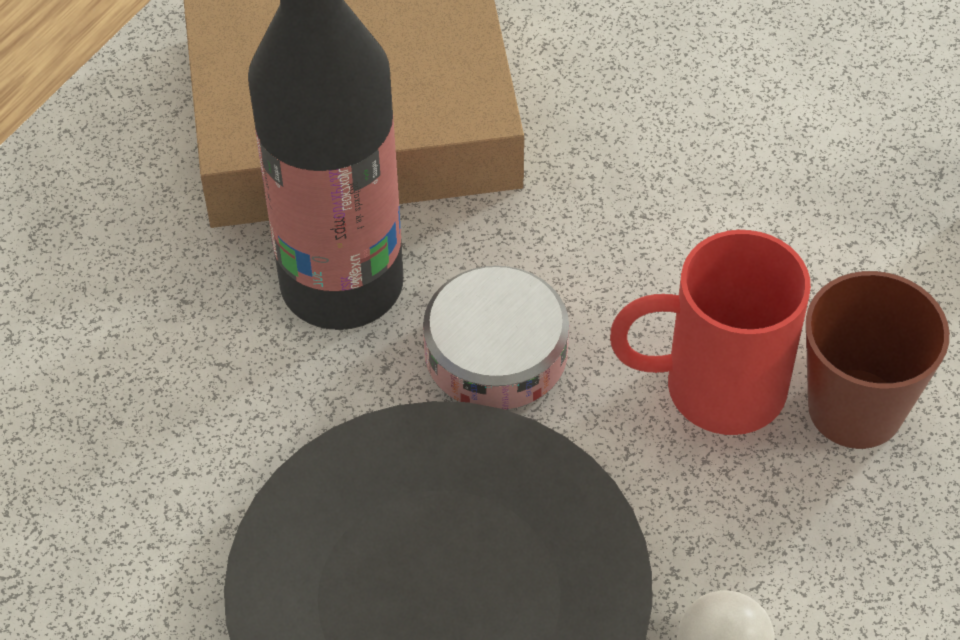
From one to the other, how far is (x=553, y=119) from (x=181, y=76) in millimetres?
247

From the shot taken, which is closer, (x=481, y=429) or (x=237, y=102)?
(x=481, y=429)

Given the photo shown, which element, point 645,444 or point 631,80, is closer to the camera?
point 645,444

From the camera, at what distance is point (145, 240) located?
48.52 inches

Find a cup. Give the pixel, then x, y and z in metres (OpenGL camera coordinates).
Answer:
(872, 348), at (0.228, -0.017, -1.153)

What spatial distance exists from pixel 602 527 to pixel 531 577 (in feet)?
0.16

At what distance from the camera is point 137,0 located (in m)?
2.34

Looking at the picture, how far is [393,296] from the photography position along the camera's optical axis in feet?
3.92

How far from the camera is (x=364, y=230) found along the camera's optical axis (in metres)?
1.12

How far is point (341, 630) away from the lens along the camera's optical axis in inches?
42.29

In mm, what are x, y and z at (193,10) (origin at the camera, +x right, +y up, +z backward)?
(-183, 198, -1273)

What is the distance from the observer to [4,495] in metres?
1.13

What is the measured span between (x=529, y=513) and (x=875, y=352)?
8.84 inches

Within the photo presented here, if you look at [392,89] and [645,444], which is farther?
[392,89]

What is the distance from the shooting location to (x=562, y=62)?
131.5cm

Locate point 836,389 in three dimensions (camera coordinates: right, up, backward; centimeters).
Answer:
(19.5, -3.8, -108.9)

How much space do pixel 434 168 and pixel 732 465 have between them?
0.857 feet

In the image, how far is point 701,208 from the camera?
4.080 ft
